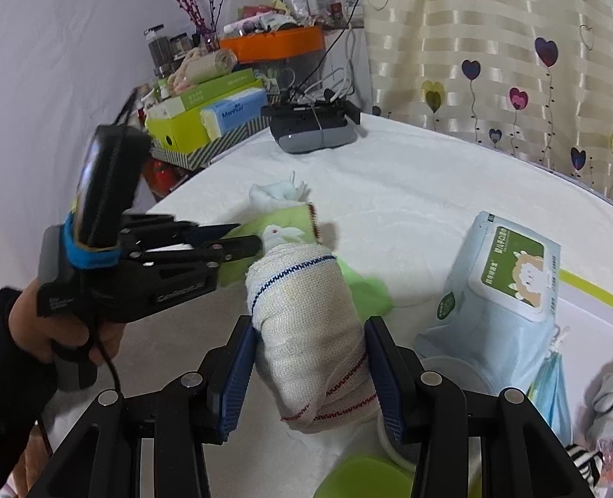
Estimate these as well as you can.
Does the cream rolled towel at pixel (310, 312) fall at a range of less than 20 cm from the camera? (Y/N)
Y
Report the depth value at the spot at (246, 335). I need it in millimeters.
104
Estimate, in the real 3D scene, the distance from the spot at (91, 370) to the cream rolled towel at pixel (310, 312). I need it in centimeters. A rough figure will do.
20
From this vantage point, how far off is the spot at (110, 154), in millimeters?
111
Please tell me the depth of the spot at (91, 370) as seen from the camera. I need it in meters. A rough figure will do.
0.17
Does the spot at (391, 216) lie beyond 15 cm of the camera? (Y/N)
Y
